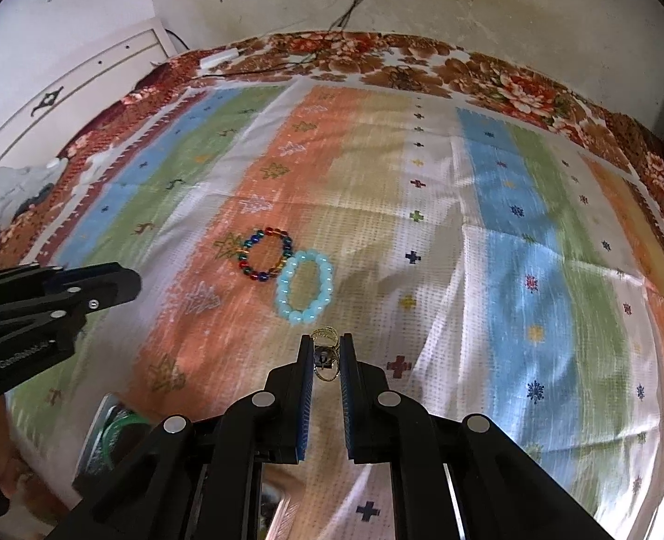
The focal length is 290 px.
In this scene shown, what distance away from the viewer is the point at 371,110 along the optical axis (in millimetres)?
477

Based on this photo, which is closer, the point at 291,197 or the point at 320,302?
the point at 320,302

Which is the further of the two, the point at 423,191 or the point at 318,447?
the point at 423,191

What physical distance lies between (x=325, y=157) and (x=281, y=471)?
0.374m

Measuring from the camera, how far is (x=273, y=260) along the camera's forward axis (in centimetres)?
28.5

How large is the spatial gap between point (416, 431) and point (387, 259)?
0.728ft

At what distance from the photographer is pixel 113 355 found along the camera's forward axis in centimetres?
21.2

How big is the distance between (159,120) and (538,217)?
0.790 metres

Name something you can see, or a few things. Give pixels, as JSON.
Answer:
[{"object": "white cabinet", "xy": [76, 88]}, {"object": "small gold ring", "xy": [326, 359]}]

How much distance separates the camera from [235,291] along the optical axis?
263 mm

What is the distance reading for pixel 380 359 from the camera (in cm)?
21.9

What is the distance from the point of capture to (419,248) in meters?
0.284

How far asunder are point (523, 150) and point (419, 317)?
43.8 centimetres

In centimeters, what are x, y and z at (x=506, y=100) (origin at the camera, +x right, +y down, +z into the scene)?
(46.0, -45.2, 55.3)

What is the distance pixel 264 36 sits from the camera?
2.488 feet

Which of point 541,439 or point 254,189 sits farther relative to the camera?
point 254,189

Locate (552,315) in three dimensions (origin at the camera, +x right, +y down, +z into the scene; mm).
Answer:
(231, 46, 232)

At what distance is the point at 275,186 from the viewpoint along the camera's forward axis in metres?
0.353
